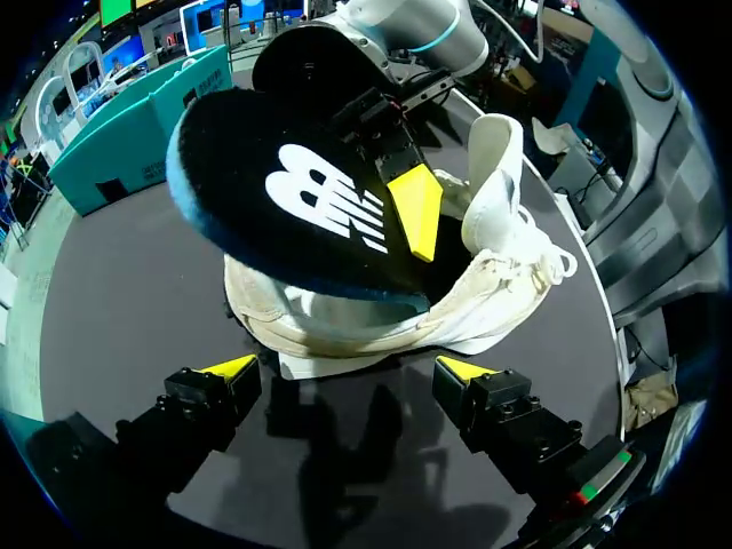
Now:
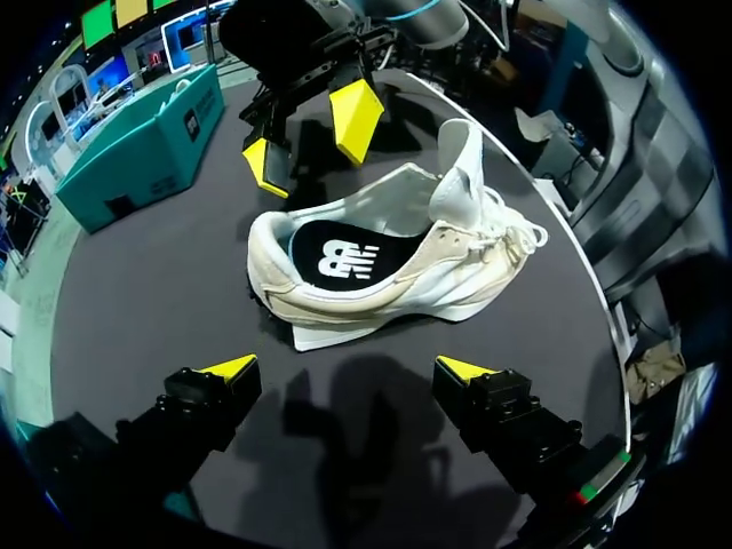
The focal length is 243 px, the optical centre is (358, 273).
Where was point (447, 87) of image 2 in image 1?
[464, 90]
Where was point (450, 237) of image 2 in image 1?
[489, 269]
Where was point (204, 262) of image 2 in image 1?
[189, 260]
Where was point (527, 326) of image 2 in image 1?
[542, 359]
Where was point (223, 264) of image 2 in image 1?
[210, 265]
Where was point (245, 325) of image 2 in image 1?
[229, 340]
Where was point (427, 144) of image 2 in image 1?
[446, 143]
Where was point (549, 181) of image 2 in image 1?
[564, 196]
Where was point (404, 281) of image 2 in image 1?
[425, 321]
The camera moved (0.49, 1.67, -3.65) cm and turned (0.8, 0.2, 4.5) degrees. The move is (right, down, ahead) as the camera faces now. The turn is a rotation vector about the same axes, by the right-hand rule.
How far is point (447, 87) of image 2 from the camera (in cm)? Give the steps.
Match in image 1: (464, 90)
Lens distortion: too large to triangulate
Depth ≈ 227.6 cm
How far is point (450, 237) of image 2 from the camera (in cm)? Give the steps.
Match in image 1: (489, 269)
Lens distortion: too large to triangulate
Depth ≈ 14.0 cm
